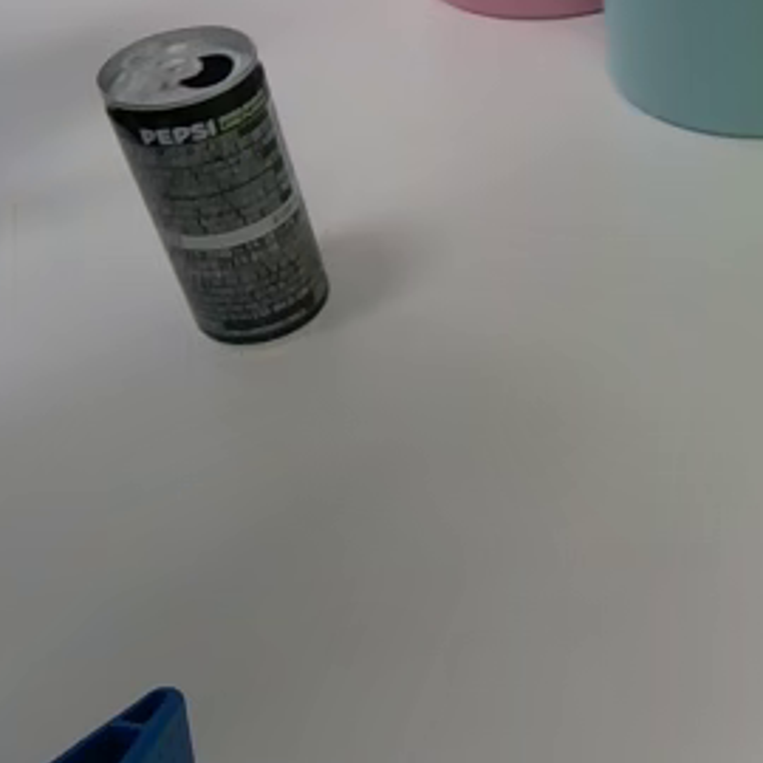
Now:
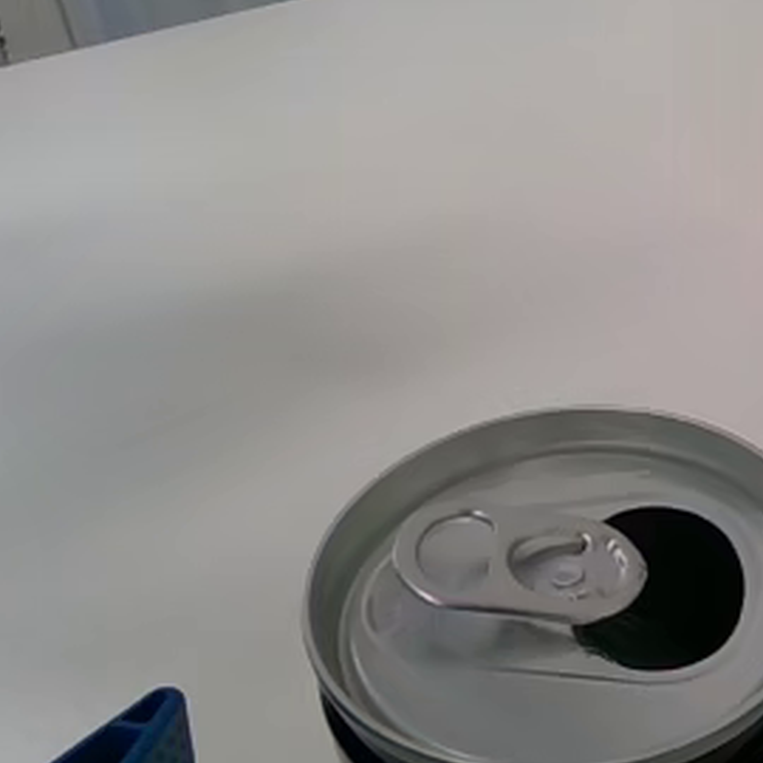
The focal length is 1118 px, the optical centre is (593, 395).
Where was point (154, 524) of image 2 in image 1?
[44, 156]
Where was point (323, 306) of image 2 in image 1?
[133, 43]
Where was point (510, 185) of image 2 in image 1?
out of view
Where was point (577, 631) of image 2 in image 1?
[178, 81]
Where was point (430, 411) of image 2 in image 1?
hidden
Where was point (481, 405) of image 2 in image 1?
hidden
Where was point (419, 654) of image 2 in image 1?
[131, 89]
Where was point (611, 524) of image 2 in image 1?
[195, 57]
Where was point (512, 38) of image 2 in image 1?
out of view
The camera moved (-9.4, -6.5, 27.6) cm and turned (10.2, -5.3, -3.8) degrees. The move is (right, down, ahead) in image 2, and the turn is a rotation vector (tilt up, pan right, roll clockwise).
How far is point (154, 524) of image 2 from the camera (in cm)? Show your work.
In image 1: (44, 156)
Lens distortion: small
With the camera's turn undone = (44, 156) rotated by (-10.2, 5.3, 3.8) degrees = (188, 334)
Disparity in y = 334 − 524 = -190 px
Pixels from centre = 334 − 395 = -61 px
Depth = (focal length × move down − pixels from centre × move ahead) / disparity = (1118 × (-6.5) − (-61) × 27.6) / (-190) = (-7267 − (-1683.6)) / (-190) = -5583.4 / (-190) = 29.4 cm
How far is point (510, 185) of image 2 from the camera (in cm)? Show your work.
In image 1: out of view, so can't triangulate
Depth by eye ≈ 45.0 cm
